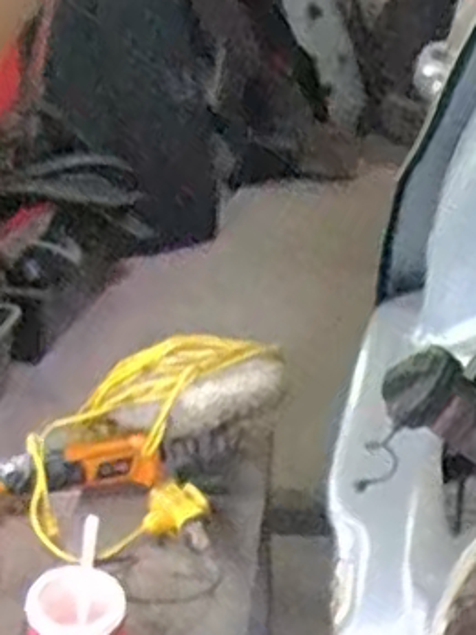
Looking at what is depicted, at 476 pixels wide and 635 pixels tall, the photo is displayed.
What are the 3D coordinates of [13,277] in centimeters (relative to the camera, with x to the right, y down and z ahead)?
(-57.2, -10.2, 267.4)

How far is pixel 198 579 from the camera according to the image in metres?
1.25

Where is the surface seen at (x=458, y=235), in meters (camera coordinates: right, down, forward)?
(0.213, -0.077, 1.074)

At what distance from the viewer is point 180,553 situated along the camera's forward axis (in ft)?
4.14

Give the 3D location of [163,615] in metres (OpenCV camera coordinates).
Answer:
(-0.086, 0.350, 1.204)

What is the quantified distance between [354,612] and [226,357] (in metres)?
0.48

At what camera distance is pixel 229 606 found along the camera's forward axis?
115.3 centimetres

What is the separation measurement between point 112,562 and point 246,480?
33.9 cm

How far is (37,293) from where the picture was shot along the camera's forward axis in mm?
2685

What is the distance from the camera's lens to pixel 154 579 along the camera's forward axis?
1239 mm

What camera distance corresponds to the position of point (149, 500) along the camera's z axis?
135.1 centimetres

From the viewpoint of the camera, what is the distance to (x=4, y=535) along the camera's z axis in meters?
2.21

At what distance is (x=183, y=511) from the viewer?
51.17 inches

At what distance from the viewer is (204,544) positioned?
4.189ft
